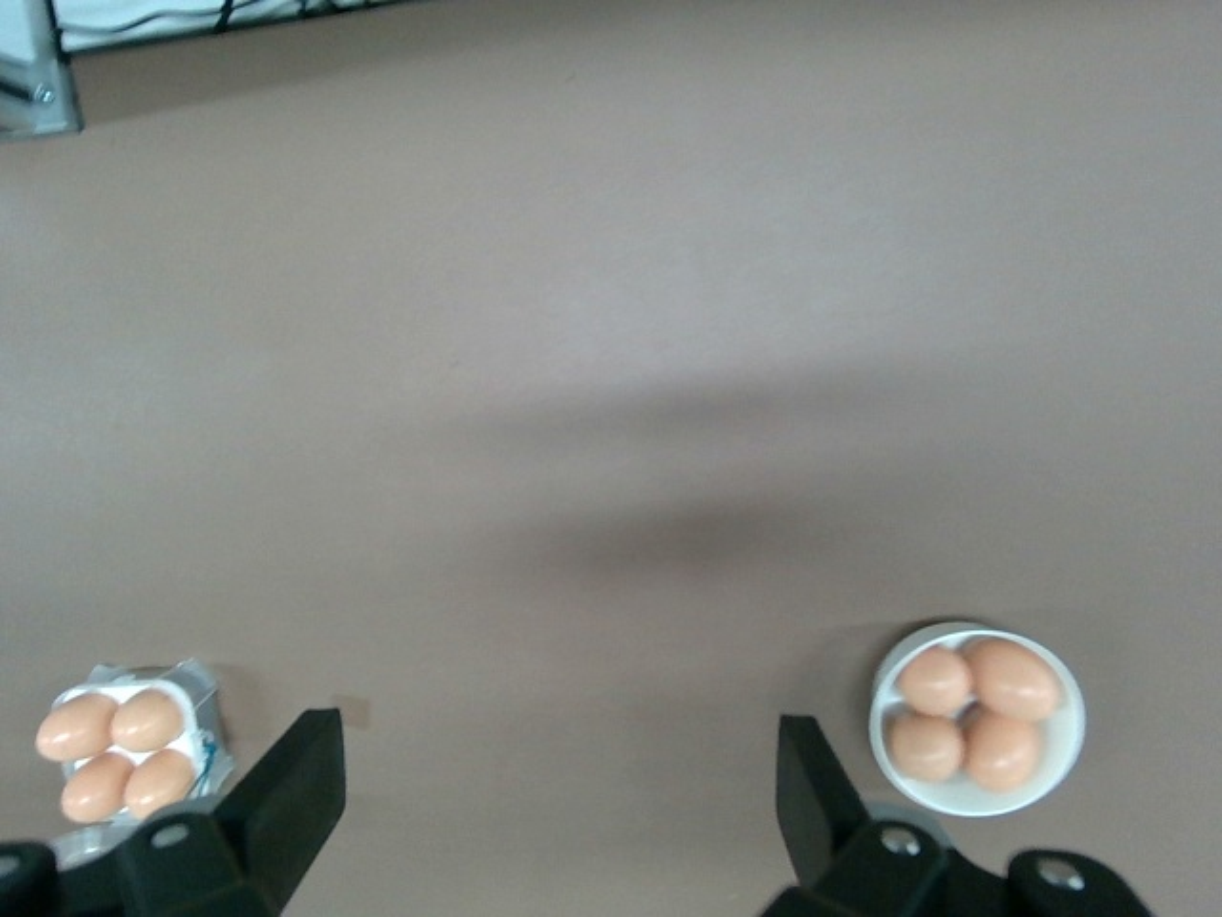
Question: Does the bowl at (957, 797) have a width larger than 6 centimetres?
Answer: yes

Question: How far do you reckon the brown egg at (73, 730) is from the bowl at (957, 797)? Round it. Tell me briefly.
Answer: The distance separating the brown egg at (73, 730) and the bowl at (957, 797) is roughly 57 centimetres.

Question: please estimate depth for the bowl at (957, 797)
Round it. Tell me briefly.
Answer: Looking through the camera, the bowl at (957, 797) is about 45 centimetres away.

